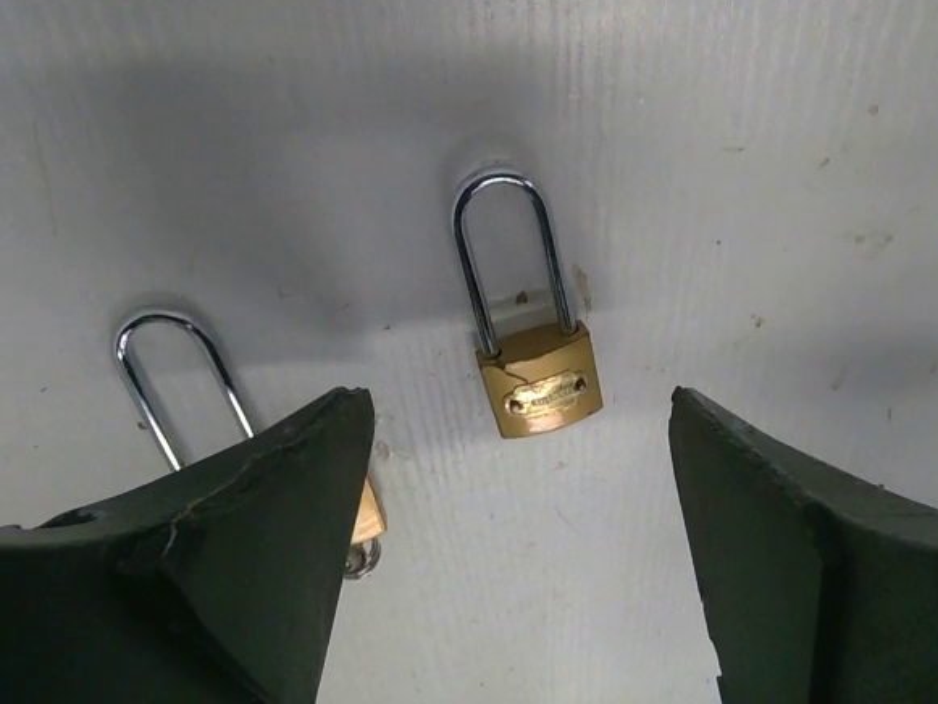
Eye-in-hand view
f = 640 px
Question: Picture a shutter sliding up over the image from the bottom. Which gets covered first: the shackle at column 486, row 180 or the brass padlock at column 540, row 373?
Answer: the brass padlock

Question: Scrolling through this picture from its upper end, which of the brass padlock or the shackle do you come across first?
Answer: the shackle

